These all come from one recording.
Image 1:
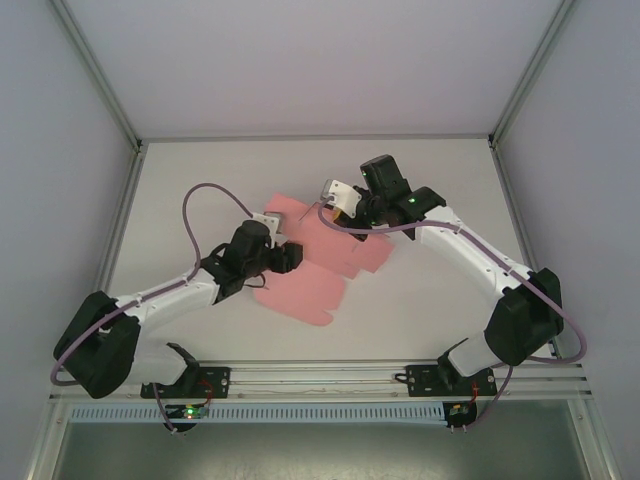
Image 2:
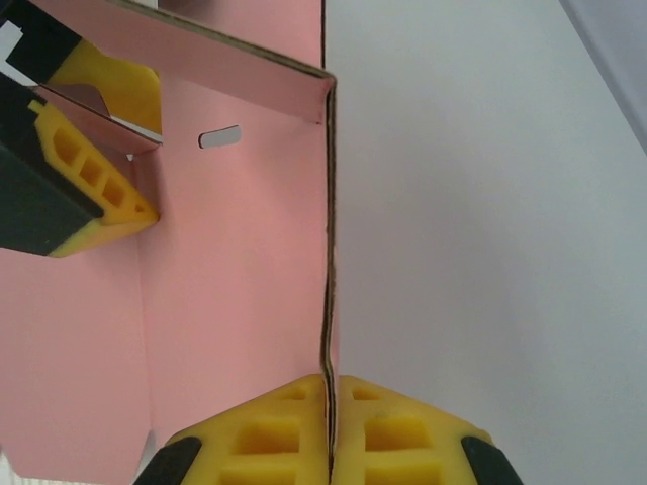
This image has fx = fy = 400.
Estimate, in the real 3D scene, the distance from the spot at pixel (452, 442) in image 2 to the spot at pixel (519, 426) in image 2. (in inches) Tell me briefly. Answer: ~11.4 inches
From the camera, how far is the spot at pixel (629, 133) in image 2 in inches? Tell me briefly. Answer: 16.0 inches.
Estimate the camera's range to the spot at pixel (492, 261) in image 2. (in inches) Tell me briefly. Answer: Roughly 13.1 inches.
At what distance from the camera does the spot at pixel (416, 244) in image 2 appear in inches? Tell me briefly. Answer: The depth is 12.7 inches.
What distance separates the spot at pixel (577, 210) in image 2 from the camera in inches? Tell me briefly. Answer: About 14.4 inches.
